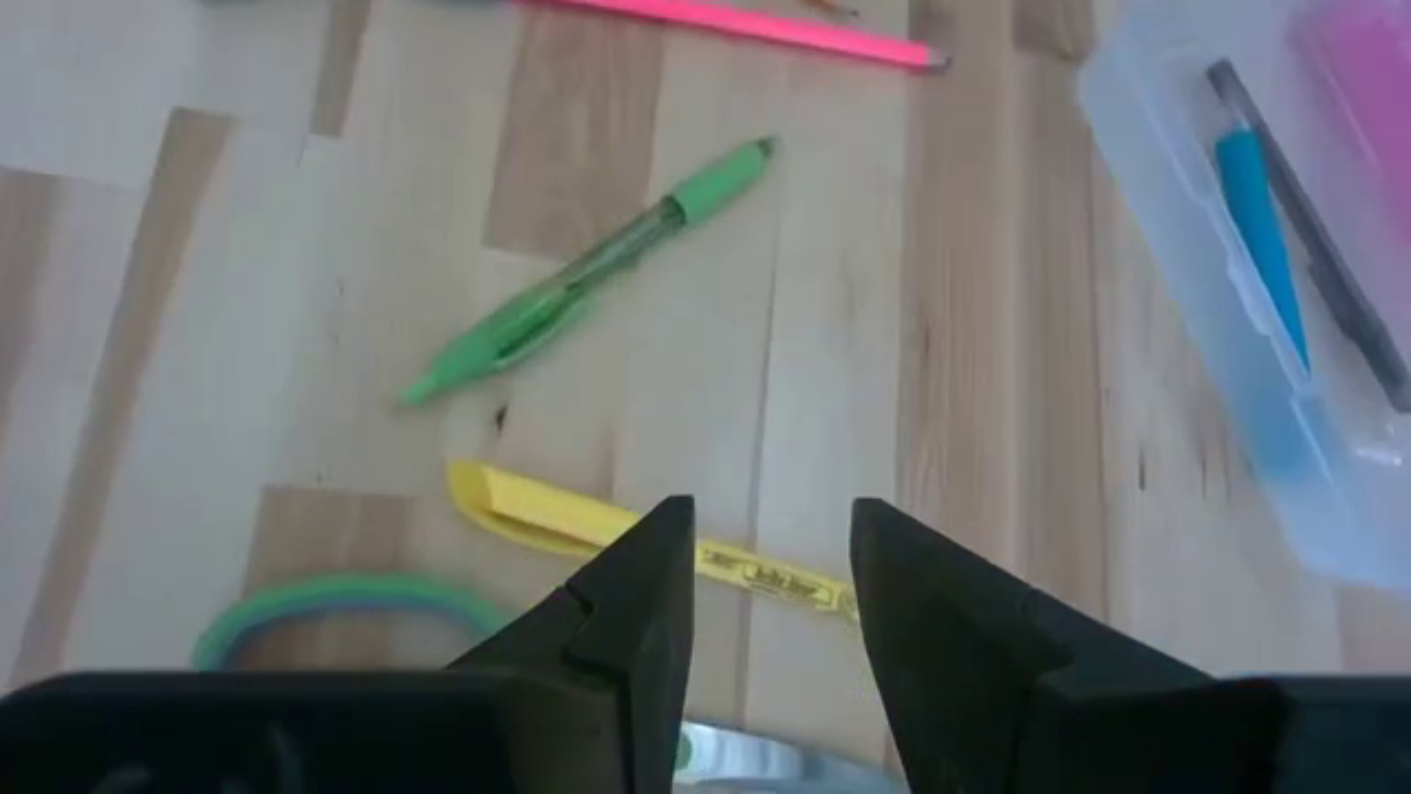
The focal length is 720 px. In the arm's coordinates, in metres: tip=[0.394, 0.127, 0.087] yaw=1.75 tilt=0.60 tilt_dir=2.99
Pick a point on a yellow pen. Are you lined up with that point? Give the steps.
Yellow pen: at (552, 510)
Going straight down, the gripper lands at: (667, 536)
Offset right in the image ≈ -0.032 m
Offset up in the image ≈ 0.007 m
Image right, in the arm's axes = (cos(yaw), sin(yaw)) = (cos(1.75), sin(1.75)) = (-0.178, 0.984)
Image up, in the arm's axes = (-sin(yaw), cos(yaw)) = (-0.984, -0.178)
Move = offset right × image right + offset up × image up = -0.032 × (-0.178, 0.984) + 0.007 × (-0.984, -0.178) = (-0.001, -0.033) m
Target = tip + move = (0.394, 0.127) + (-0.001, -0.033) = (0.393, 0.094) m
Distance to move = √((-0.001)² + (-0.033)²) = 0.033 m
Lined up (within 0.02 m)? 0.033 ≥ 0.02, so no
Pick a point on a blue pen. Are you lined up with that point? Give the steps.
Blue pen: at (1259, 197)
Going straight down, the gripper lands at: (667, 536)
Offset right in the image ≈ 0.218 m
Offset up in the image ≈ 0.124 m
Image right, in the arm's axes = (cos(yaw), sin(yaw)) = (cos(1.75), sin(1.75)) = (-0.178, 0.984)
Image up, in the arm's axes = (-sin(yaw), cos(yaw)) = (-0.984, -0.178)
Move = offset right × image right + offset up × image up = 0.218 × (-0.178, 0.984) + 0.124 × (-0.984, -0.178) = (-0.161, 0.192) m
Target = tip + move = (0.394, 0.127) + (-0.161, 0.192) = (0.233, 0.319) m
Distance to move = √((-0.161)² + 0.192²) = 0.251 m
Lined up (within 0.02 m)? 0.251 ≥ 0.02, so no
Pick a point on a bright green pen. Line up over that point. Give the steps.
Bright green pen: at (578, 279)
Going straight down, the gripper lands at: (667, 536)
Offset right in the image ≈ -0.027 m
Offset up in the image ≈ 0.073 m
Image right, in the arm's axes = (cos(yaw), sin(yaw)) = (cos(1.75), sin(1.75)) = (-0.178, 0.984)
Image up, in the arm's axes = (-sin(yaw), cos(yaw)) = (-0.984, -0.178)
Move = offset right × image right + offset up × image up = -0.027 × (-0.178, 0.984) + 0.073 × (-0.984, -0.178) = (-0.067, -0.040) m
Target = tip + move = (0.394, 0.127) + (-0.067, -0.040) = (0.327, 0.087) m
Distance to move = √((-0.067)² + (-0.040)²) = 0.078 m
Lined up before the move (within 0.02 m)? 0.078 ≥ 0.02, so no
